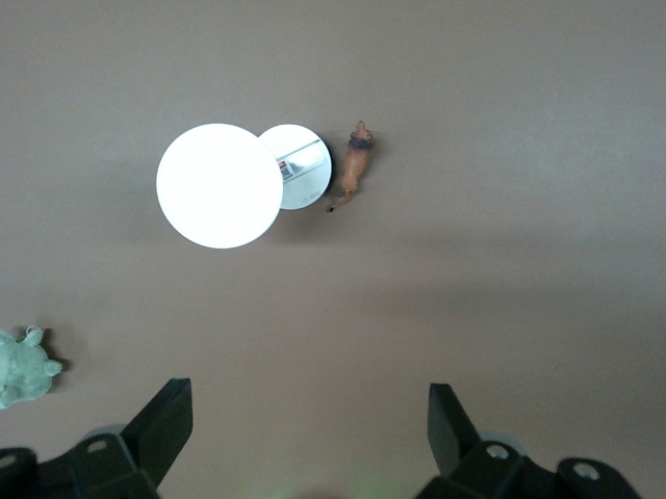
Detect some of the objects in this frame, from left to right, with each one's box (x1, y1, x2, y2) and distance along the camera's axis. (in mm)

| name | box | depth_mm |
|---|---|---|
| green plush toy | [0, 326, 62, 410] | 600 |
| white round lamp | [156, 124, 283, 248] | 380 |
| brown animal figurine | [327, 121, 374, 213] | 524 |

